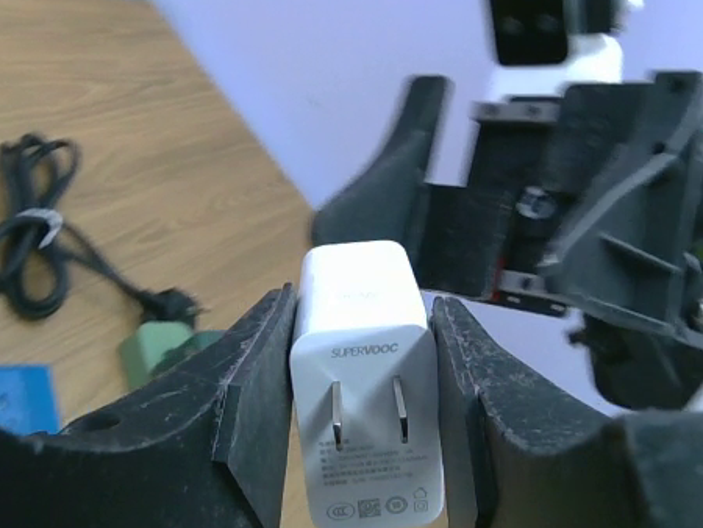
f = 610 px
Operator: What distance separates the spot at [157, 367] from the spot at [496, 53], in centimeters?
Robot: Around 31 cm
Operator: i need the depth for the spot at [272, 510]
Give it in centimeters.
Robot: Around 11 cm
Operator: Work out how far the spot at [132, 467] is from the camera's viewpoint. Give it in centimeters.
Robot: Around 6 cm
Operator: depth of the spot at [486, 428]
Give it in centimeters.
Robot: Around 7 cm
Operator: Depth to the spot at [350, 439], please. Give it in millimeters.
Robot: Around 133 mm
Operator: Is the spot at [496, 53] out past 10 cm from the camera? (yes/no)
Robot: Yes
